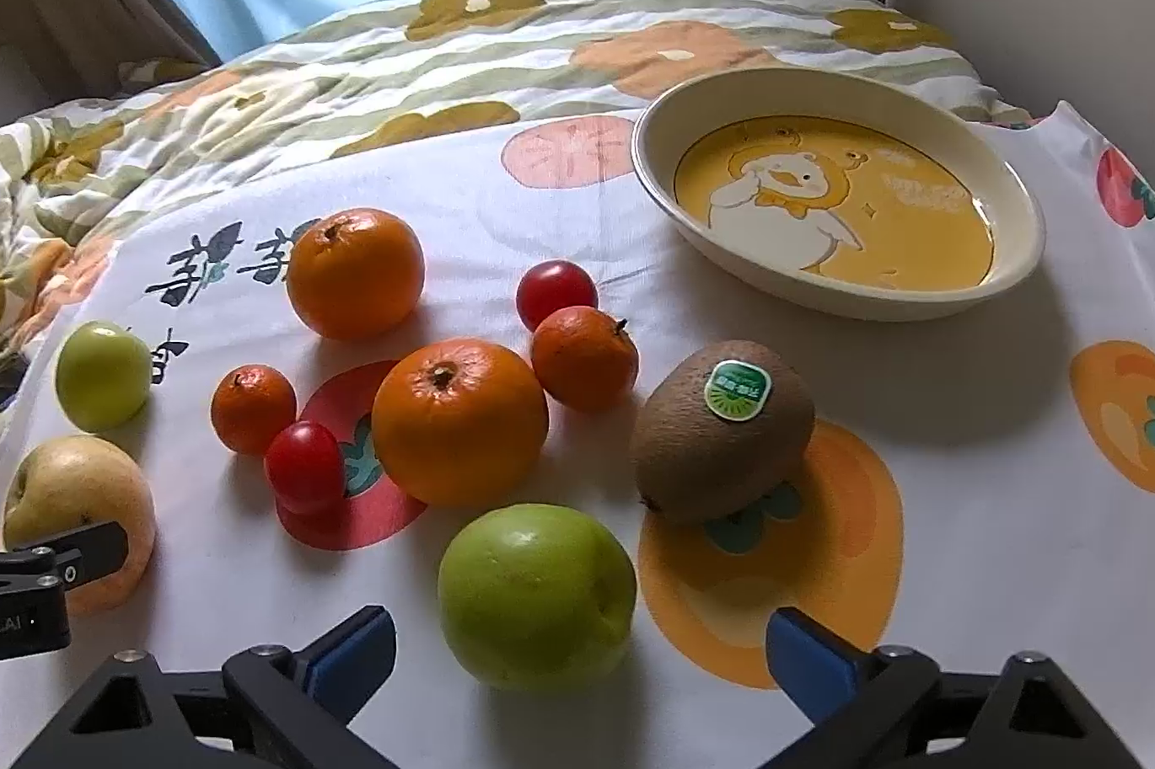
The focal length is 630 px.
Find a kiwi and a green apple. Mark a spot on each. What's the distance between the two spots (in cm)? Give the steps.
Kiwi: pixel (724, 432), depth: about 17.9 cm
Green apple: pixel (535, 594), depth: about 14.8 cm
Offset across the image: about 6.6 cm
Depth offset = 17.9 - 14.8 = 3.1 cm
Distance = sqrt(offset across the image^2 + depth offset^2) = sqrt(6.6^2 + 3.1^2) = 7.3 cm
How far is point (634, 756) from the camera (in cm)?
16.7
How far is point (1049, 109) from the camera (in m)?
0.687
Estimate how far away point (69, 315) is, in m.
0.318
